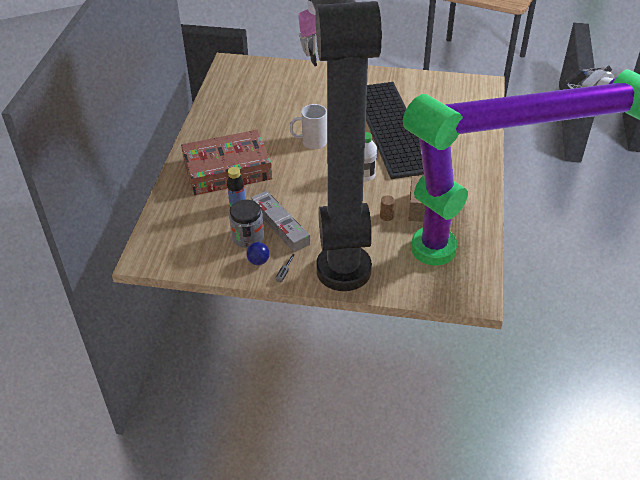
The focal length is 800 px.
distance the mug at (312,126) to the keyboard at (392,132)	24 cm
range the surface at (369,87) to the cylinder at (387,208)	58 cm
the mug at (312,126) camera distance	221 cm
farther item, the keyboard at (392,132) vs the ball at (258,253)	the keyboard
